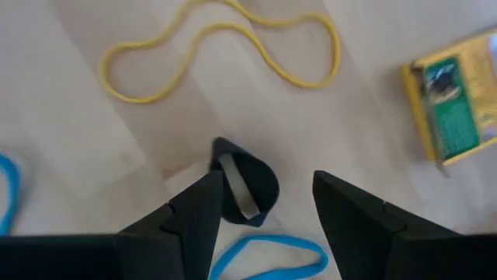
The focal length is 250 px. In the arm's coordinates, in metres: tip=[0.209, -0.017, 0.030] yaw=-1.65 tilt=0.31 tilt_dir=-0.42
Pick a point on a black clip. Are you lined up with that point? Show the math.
Black clip: pixel (242, 190)
Going straight down, the gripper lands at: (257, 163)
Error right in the picture ~ -0.009 m
Error up in the picture ~ -0.017 m
Picture right, in the arm's axes = (cos(yaw), sin(yaw)) = (cos(-1.65), sin(-1.65)) = (-0.079, -0.997)
Picture up, in the arm's axes = (-sin(yaw), cos(yaw)) = (0.997, -0.079)
Move = error right * picture right + error up * picture up = -0.009 * (-0.079, -0.997) + (-0.017) * (0.997, -0.079) = (-0.016, 0.010) m
Target = tip + move = (0.209, -0.017) + (-0.016, 0.010) = (0.193, -0.007) m
Distance to move = sqrt((-0.016)**2 + 0.010**2) = 0.019 m
Lined up (within 0.02 m)? 0.019 < 0.02, so yes
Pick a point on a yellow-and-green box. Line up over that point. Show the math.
Yellow-and-green box: pixel (454, 105)
Going straight down, the gripper lands at: (257, 163)
Error right in the picture ~ 0.127 m
Error up in the picture ~ 0.037 m
Picture right, in the arm's axes = (cos(yaw), sin(yaw)) = (cos(-1.65), sin(-1.65)) = (-0.079, -0.997)
Picture up, in the arm's axes = (-sin(yaw), cos(yaw)) = (0.997, -0.079)
Move = error right * picture right + error up * picture up = 0.127 * (-0.079, -0.997) + 0.037 * (0.997, -0.079) = (0.027, -0.130) m
Target = tip + move = (0.209, -0.017) + (0.027, -0.130) = (0.236, -0.147) m
Distance to move = sqrt(0.027**2 + (-0.130)**2) = 0.133 m
Lined up to begin with (within 0.02 m)? 0.133 >= 0.02, so no
